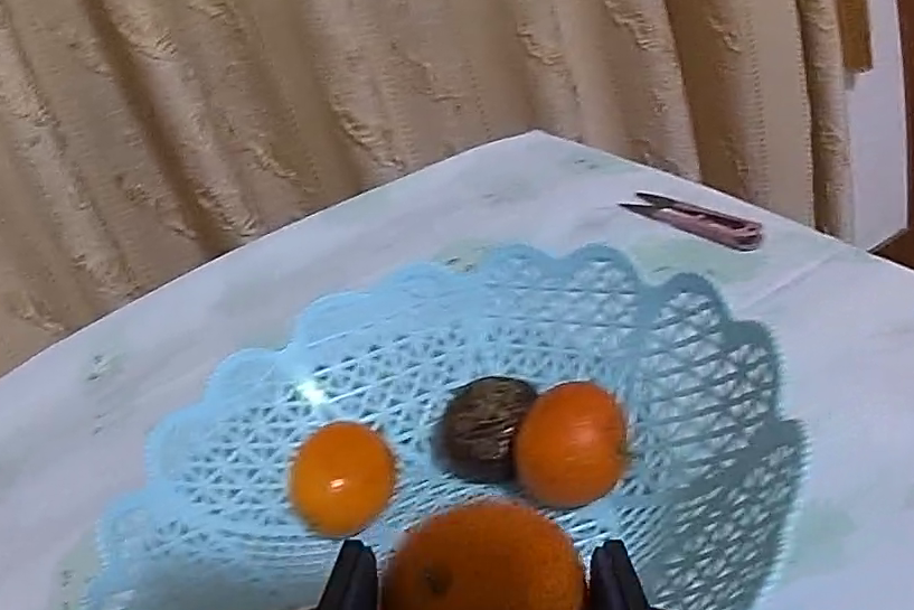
Which side of the image would the light blue lattice basket located at x=207, y=552 move toward on its way to the orange located at x=345, y=470, the left or the right? Answer: right
Would the orange located at x=345, y=470 turn out too wide for fingers spreading to 2 centimetres? True or false? Answer: true
